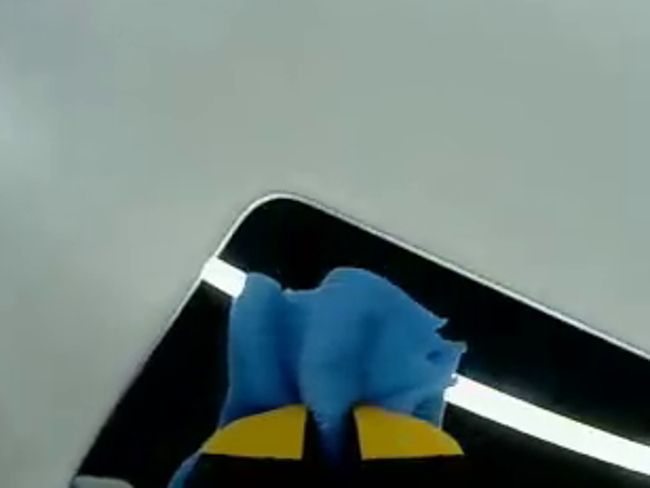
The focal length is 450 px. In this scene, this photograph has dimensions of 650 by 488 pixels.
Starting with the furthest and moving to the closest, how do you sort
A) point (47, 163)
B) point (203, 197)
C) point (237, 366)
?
point (47, 163)
point (203, 197)
point (237, 366)

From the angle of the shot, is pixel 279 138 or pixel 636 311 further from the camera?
pixel 279 138

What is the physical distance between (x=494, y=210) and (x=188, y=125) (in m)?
0.14

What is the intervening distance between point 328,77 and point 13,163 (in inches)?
7.25

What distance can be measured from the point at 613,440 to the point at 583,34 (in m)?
0.20

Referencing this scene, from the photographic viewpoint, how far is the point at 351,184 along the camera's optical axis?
17.2 cm

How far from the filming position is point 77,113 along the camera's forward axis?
214 mm

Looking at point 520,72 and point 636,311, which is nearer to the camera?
point 636,311

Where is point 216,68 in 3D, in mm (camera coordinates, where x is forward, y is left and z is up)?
(211, 56, 90)

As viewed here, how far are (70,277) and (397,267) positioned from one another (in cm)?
13.7

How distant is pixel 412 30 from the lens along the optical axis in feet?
0.67

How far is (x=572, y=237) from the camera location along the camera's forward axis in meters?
0.15

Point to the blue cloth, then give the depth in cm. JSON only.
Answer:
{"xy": [336, 339], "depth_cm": 11.4}

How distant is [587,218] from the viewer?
153 millimetres

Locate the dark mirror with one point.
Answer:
(600,370)

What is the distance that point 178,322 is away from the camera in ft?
0.50

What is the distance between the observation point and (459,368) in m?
0.13

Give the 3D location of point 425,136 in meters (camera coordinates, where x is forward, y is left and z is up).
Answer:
(0.177, -0.042, 0.044)

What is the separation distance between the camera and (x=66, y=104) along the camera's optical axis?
21.9 centimetres
